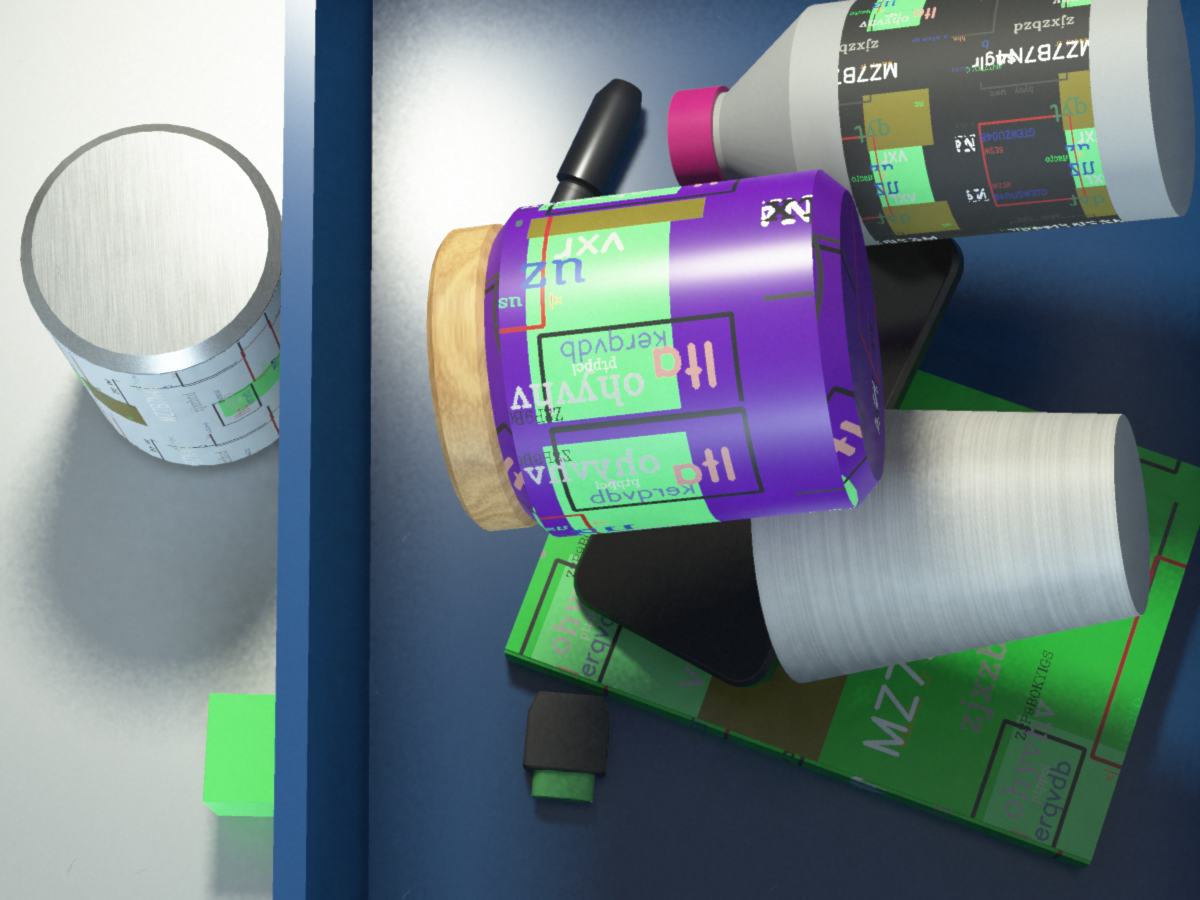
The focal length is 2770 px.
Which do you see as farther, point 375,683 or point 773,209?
point 375,683

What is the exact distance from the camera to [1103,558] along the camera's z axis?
712mm

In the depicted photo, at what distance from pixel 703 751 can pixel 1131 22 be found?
0.259 m

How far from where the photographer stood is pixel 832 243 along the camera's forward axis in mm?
669

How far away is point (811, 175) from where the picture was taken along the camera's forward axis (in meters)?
0.686

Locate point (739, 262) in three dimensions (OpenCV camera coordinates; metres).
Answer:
(0.034, -0.045, 0.667)

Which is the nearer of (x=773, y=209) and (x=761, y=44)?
(x=773, y=209)

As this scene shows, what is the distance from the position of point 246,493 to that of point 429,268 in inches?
3.63

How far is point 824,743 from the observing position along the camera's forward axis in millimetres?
828

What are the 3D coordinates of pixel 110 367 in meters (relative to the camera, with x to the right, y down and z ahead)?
(-0.135, -0.023, 0.765)

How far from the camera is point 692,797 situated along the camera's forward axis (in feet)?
2.746

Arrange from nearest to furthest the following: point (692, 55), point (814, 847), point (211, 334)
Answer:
point (211, 334) → point (814, 847) → point (692, 55)

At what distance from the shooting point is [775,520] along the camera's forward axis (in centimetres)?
72.9

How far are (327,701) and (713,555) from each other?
0.472 feet

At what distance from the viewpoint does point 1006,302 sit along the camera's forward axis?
87.6 centimetres

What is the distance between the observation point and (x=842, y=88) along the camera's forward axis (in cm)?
74.6

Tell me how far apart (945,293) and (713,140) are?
8.1 cm
